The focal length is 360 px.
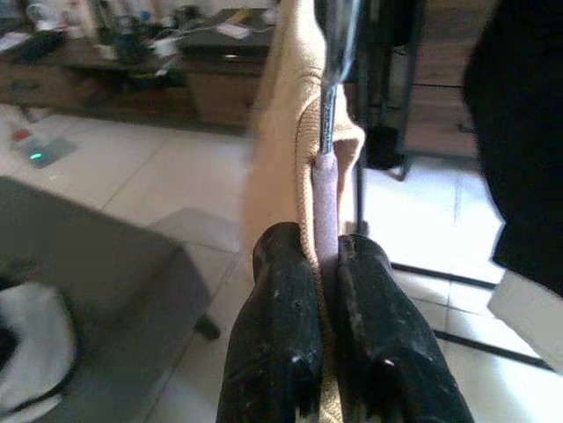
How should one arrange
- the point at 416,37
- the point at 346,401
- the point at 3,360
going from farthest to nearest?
the point at 416,37 > the point at 3,360 > the point at 346,401

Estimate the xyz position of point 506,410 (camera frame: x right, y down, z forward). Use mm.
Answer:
(417, 371, 658)

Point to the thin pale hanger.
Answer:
(324,198)

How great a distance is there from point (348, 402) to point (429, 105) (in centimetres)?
90.6

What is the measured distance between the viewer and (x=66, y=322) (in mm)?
498

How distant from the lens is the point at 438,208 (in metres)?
1.005

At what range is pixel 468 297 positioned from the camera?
2.673 feet

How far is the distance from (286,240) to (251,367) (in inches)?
1.17

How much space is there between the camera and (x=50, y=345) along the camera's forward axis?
469mm

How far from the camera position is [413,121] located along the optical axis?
35.14 inches

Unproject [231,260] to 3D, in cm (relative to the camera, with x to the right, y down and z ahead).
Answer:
(-14.1, 13.0, 95.5)

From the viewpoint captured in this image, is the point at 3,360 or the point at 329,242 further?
the point at 3,360

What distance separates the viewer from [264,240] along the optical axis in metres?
0.084

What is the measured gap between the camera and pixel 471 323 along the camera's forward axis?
77.3cm

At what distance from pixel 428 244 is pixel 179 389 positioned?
70.3 cm

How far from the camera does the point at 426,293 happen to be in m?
0.833

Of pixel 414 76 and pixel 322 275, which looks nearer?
pixel 322 275

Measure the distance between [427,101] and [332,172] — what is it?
87.9 centimetres
